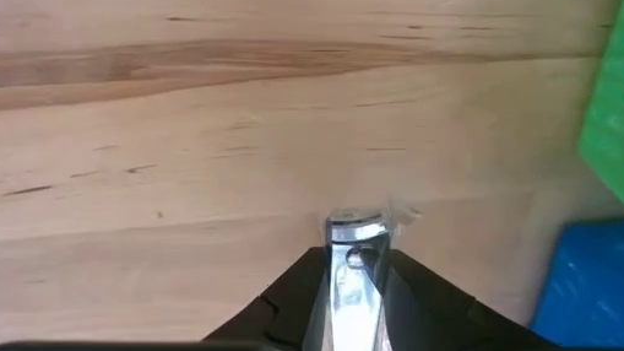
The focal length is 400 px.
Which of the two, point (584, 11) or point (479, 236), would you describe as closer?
point (584, 11)

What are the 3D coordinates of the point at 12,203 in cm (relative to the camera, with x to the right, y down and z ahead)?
(-8.9, 0.8, 12.0)

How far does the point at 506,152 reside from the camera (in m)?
0.131

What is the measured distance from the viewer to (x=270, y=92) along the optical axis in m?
0.113

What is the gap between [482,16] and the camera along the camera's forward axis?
111 mm

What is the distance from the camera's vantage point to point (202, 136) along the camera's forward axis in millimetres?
116

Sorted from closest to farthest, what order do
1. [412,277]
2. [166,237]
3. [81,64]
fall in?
[412,277], [81,64], [166,237]

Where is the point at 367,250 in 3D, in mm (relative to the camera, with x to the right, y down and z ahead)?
(15, 20, 103)

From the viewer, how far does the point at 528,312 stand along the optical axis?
0.166 meters

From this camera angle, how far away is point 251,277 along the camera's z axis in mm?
141

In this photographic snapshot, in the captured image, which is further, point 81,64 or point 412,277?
point 81,64

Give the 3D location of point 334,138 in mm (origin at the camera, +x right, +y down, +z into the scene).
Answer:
(7, -11, 121)

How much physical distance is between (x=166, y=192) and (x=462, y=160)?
0.095m

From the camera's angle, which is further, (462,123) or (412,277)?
(462,123)

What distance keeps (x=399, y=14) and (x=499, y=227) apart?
0.086 m

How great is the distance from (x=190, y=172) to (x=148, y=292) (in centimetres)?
5.0

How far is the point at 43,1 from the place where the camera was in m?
0.098

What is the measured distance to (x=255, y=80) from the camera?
11.1 centimetres

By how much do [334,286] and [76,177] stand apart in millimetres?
81

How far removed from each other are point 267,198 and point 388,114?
0.045 m

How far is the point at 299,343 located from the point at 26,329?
133 mm

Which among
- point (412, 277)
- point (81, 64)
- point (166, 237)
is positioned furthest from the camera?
point (166, 237)

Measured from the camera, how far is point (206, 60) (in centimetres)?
10.7
